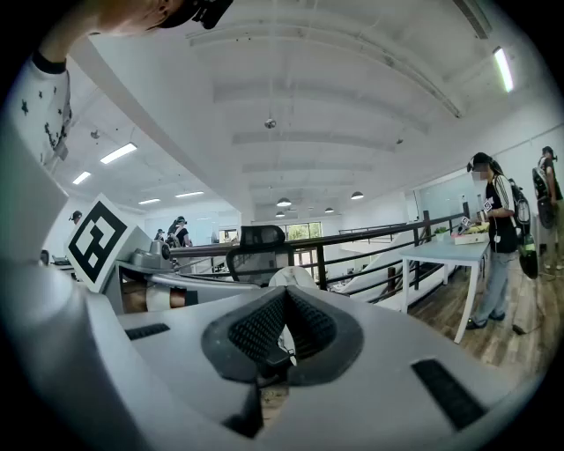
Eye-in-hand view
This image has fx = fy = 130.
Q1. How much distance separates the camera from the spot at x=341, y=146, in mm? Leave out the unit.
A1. 3862

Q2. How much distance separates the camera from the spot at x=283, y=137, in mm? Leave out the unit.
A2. 3433

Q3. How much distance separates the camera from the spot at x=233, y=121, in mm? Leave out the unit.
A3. 2595

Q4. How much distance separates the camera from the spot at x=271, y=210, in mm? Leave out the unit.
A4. 6803

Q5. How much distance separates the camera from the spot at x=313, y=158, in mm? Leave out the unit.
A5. 4515

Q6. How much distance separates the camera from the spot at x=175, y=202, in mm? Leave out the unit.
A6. 4700

